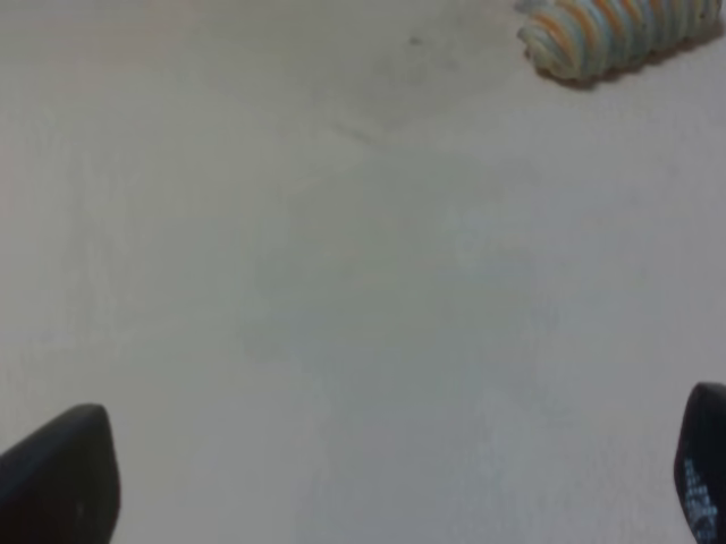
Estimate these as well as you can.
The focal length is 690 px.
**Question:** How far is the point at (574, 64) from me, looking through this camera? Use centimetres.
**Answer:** It's 45.6 cm away.

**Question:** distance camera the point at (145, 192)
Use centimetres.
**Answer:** Roughly 43.5 cm.

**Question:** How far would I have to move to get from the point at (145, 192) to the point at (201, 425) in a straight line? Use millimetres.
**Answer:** They're about 162 mm apart.

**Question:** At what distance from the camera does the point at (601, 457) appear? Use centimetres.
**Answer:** That's 34.2 cm.

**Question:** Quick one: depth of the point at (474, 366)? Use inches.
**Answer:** About 14.5 in.

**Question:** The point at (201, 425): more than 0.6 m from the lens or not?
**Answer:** no

